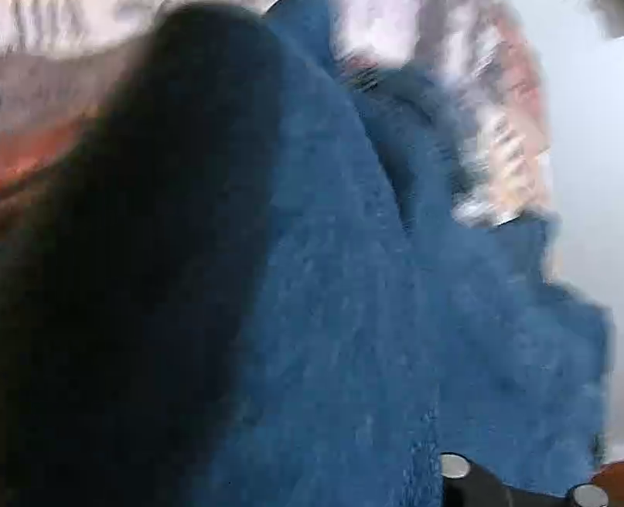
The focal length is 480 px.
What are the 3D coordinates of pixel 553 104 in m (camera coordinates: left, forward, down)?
(-0.729, 1.248, -0.443)

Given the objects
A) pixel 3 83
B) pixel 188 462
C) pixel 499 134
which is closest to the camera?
pixel 188 462

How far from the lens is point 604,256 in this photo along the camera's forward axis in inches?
56.94

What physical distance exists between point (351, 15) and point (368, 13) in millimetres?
26

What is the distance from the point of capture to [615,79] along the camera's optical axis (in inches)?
44.02

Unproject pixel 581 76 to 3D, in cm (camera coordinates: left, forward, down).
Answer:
(-79.5, 115.8, -51.4)

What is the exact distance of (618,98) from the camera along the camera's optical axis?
1145 millimetres

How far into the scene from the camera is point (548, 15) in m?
1.099

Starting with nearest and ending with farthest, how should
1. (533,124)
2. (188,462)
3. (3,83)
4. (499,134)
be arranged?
1. (188,462)
2. (3,83)
3. (499,134)
4. (533,124)

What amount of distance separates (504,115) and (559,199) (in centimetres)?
110.0

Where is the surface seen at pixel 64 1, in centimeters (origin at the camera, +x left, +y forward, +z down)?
(6.7, 10.5, -7.0)

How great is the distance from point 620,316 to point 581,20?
109.6cm

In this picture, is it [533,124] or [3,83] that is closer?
[3,83]

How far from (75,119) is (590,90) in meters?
1.454

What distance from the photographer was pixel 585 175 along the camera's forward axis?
1326 millimetres

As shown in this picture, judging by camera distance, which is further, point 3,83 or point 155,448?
point 3,83

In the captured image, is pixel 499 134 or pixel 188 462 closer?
pixel 188 462

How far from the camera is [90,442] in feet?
0.171

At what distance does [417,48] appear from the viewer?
1.174 feet

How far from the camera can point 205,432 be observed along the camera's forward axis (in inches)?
2.06

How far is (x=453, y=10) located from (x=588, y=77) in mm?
1030

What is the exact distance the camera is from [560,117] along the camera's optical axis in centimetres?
126.0
